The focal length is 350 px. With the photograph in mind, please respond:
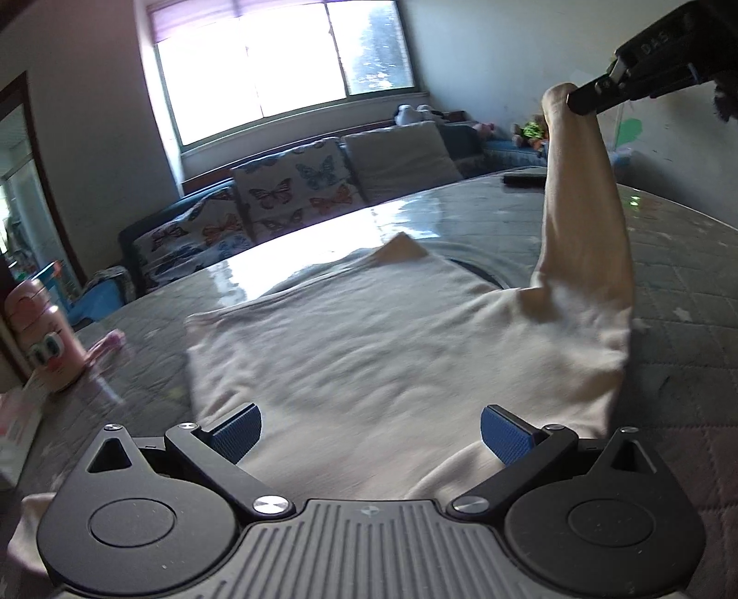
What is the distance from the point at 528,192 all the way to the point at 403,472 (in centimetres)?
54.7

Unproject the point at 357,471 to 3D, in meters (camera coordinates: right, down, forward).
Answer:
(-0.008, 0.081, 0.177)

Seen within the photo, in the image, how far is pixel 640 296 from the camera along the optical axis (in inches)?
9.40

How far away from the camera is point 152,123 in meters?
1.369

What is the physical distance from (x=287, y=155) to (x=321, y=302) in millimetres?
1543

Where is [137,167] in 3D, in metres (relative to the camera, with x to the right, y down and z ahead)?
(-1.309, -0.874, 1.439)

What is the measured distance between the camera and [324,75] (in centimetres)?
221.2

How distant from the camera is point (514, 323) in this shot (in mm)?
241

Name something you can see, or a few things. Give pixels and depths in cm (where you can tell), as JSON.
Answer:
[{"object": "quilted grey table", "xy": [682, 295]}, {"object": "pink bottle", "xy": [39, 336]}, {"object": "sleeve", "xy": [581, 221], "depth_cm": 20.1}]

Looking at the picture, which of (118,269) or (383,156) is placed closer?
(118,269)

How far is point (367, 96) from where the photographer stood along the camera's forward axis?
7.761ft

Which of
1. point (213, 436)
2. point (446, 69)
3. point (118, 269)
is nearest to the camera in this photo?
point (213, 436)

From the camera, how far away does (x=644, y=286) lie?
0.249 m

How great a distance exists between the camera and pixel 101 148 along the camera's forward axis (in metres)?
1.280

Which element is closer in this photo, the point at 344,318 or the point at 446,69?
the point at 344,318

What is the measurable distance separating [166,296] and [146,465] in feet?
1.629

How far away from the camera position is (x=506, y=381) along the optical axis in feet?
0.661

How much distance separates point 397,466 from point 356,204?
171.8 centimetres
